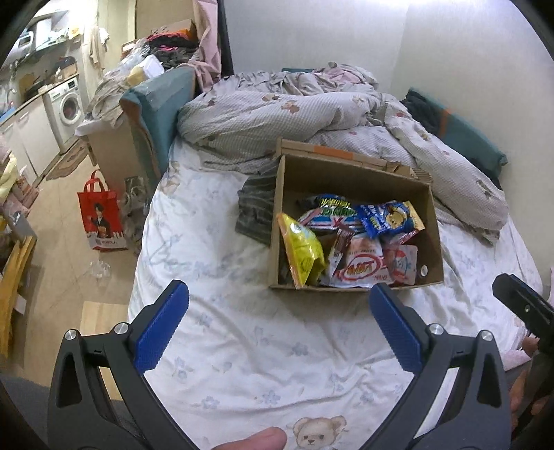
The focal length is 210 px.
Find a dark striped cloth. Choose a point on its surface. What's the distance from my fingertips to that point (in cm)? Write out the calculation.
Where the fingertips would meet: at (277, 277), depth ~ 13.1 cm
Dark striped cloth: at (256, 211), depth ~ 38.0 cm
Forward = object depth - fingertip depth = 38.0 - 13.1 = 24.9 cm
Right of the fingertips ~ -3.9 cm
Down from the fingertips ~ -5.4 cm
Total distance = sqrt(forward**2 + right**2 + down**2) = sqrt(24.9**2 + (-3.9)**2 + (-5.4)**2) = 25.8 cm
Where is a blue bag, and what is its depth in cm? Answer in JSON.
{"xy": [389, 217], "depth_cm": 31.6}
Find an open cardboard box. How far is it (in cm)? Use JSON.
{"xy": [360, 172], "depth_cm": 32.0}
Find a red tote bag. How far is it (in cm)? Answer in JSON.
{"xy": [100, 215], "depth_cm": 67.7}
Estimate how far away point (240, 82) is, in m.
1.00
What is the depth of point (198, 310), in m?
0.28
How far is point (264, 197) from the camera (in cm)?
38.6
